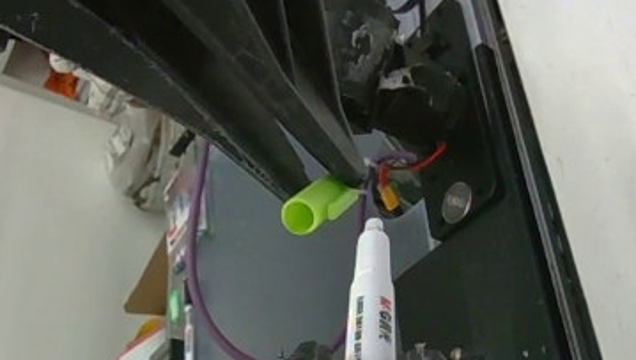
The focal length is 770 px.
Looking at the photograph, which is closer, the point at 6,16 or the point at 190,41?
the point at 6,16

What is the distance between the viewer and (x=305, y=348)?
13.5cm

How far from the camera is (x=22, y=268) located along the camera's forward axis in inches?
102.23

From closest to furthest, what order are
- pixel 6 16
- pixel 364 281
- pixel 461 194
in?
pixel 364 281 → pixel 6 16 → pixel 461 194

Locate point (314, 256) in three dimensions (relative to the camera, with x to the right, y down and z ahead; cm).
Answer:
(-0.2, 7.0, 69.9)

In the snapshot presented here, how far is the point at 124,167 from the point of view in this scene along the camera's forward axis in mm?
2884

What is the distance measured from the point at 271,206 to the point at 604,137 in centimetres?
42.7

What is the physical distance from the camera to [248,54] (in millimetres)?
226

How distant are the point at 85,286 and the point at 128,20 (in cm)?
258.6

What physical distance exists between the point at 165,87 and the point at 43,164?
2.788 m

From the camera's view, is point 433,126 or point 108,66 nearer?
point 108,66

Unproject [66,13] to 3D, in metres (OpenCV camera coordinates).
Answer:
(-0.068, -0.044, 0.221)

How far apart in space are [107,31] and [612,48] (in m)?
0.340

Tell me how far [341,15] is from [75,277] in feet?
7.780

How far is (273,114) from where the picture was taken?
235 mm

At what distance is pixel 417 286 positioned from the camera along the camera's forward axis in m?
0.557

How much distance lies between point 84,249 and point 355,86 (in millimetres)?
2412

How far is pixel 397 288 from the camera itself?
57.6cm

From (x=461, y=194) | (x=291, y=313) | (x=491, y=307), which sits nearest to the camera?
(x=491, y=307)

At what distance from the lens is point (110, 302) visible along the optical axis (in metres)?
2.686

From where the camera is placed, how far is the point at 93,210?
285.8 cm

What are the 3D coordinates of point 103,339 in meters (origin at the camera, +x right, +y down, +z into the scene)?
(-0.714, 0.538, 2.600)

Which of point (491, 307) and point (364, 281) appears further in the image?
point (491, 307)
